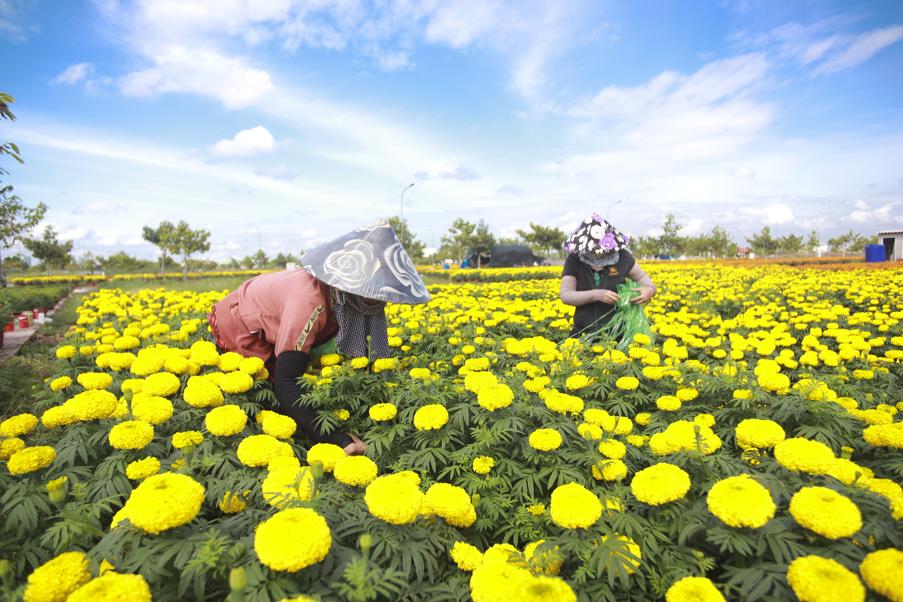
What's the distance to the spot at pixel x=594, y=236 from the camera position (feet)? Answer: About 8.8 feet
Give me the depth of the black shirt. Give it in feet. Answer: About 9.1 feet
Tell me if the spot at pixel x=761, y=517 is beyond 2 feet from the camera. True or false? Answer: True
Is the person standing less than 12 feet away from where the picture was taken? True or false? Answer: True
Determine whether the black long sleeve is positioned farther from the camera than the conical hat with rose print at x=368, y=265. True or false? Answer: False
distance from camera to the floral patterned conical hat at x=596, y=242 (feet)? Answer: About 8.8 feet
